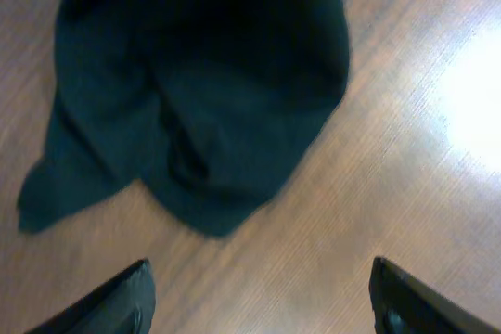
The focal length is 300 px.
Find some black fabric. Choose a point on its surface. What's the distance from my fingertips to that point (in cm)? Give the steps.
Where the fingertips would meet: at (261, 274), depth ≈ 9.5 cm
Black fabric: at (202, 80), depth ≈ 17.9 cm
Forward = object depth - fingertip depth = 17.9 - 9.5 = 8.4 cm
Right of the fingertips ≈ -3.6 cm
Down from the fingertips ≈ -8.6 cm
Distance = sqrt(forward^2 + right^2 + down^2) = sqrt(8.4^2 + (-3.6)^2 + (-8.6)^2) = 12.5 cm
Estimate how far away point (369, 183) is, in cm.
17.7
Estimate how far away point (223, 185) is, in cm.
18.1
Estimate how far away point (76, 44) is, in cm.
18.2
